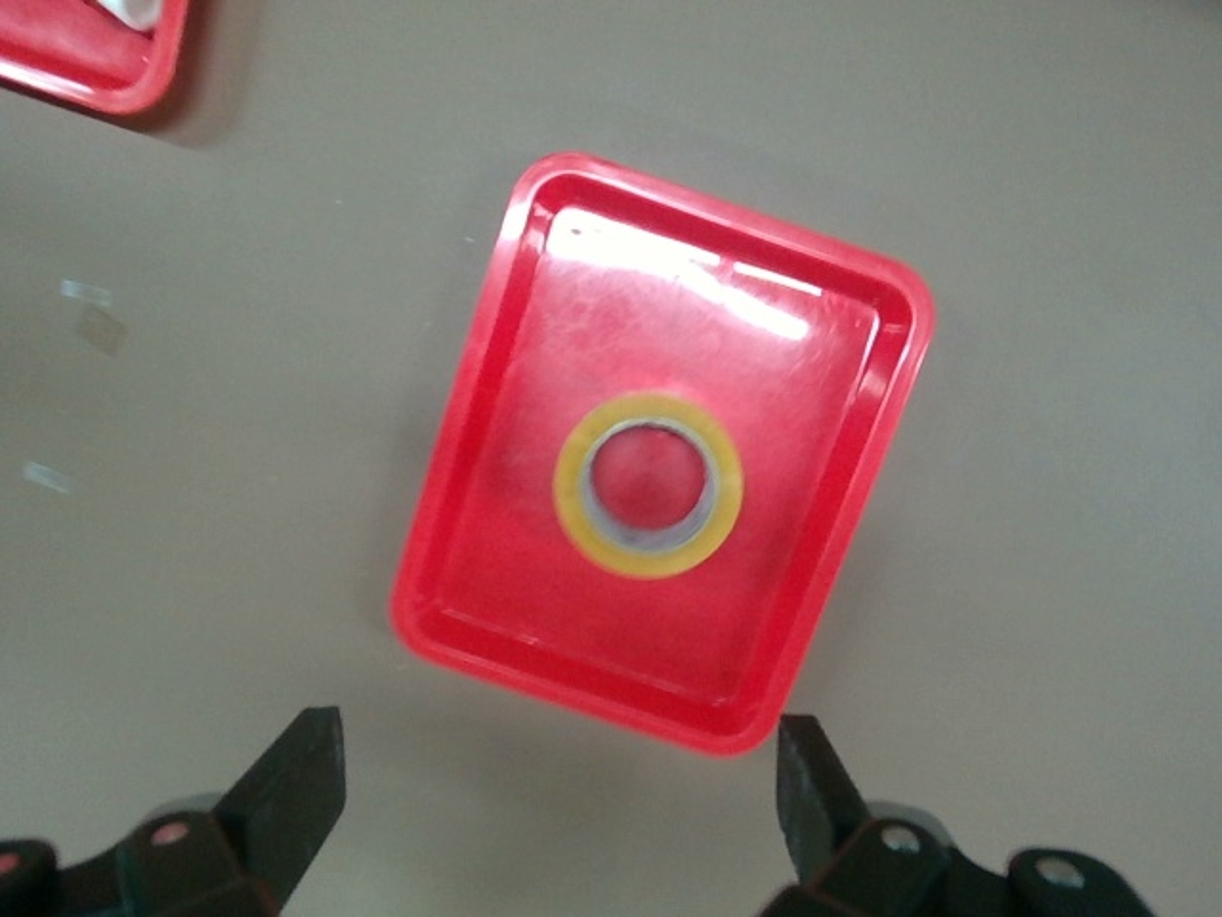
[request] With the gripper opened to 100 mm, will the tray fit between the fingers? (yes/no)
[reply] No.
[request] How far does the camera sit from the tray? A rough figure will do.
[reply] ~508 mm.
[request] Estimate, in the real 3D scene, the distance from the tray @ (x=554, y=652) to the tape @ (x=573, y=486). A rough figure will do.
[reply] ~120 mm.
